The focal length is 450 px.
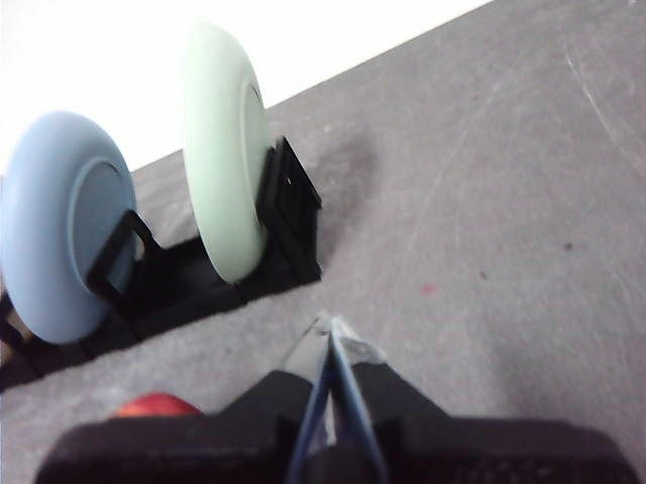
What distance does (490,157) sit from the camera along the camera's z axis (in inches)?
15.31

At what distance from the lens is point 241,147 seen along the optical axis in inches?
12.04

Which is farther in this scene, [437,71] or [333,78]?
[333,78]

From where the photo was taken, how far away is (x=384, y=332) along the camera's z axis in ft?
0.98

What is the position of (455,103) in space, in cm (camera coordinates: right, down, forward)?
(13.4, -14.8, 48.9)

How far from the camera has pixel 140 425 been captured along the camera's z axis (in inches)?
2.22

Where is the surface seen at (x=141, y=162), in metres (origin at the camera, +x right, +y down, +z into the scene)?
(-0.351, -0.145, 0.848)

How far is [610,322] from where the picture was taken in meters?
0.24

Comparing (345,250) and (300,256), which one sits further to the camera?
(345,250)

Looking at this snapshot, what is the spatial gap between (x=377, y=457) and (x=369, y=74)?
0.67 meters

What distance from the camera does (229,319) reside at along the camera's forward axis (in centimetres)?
38.3

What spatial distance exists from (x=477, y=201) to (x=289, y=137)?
34.2cm

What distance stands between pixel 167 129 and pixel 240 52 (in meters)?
0.53

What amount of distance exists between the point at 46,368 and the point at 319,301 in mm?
285

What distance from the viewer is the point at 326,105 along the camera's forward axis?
2.155 ft

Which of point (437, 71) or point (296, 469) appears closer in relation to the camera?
point (296, 469)

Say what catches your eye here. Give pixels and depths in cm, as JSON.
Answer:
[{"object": "sage green plate", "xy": [227, 151], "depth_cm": 28.9}, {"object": "light blue plate", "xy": [67, 225], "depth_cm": 34.5}, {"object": "apple", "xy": [156, 406], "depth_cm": 24.6}]

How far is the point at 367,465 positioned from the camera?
7.5 centimetres
